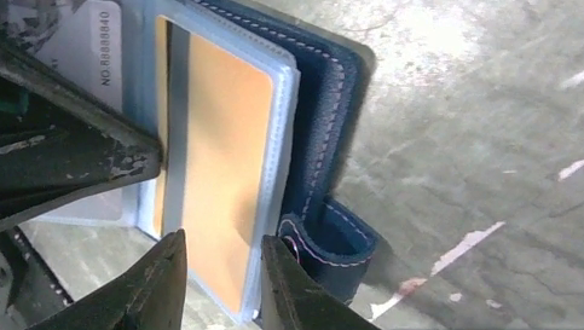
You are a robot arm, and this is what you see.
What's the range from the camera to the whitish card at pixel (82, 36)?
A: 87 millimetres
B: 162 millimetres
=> B
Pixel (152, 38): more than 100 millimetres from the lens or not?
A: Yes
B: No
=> A
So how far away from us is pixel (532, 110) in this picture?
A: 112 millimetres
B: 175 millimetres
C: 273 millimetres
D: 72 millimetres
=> A
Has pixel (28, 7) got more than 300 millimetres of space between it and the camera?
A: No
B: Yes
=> A
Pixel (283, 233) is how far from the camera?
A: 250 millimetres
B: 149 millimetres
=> B
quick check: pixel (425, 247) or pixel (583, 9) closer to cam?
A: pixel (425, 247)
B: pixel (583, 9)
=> B
